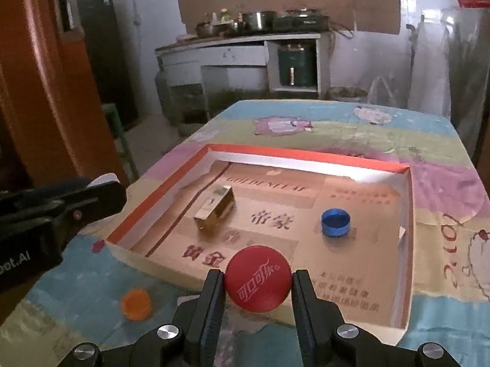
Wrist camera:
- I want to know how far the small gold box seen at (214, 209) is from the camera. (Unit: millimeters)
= 316
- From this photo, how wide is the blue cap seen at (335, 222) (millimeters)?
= 31
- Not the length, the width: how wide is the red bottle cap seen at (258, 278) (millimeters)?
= 28
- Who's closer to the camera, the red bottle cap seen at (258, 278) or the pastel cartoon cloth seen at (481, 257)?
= red bottle cap
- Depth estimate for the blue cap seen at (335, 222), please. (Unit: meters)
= 0.281
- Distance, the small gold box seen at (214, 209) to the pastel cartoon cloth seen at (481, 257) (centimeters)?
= 30.7
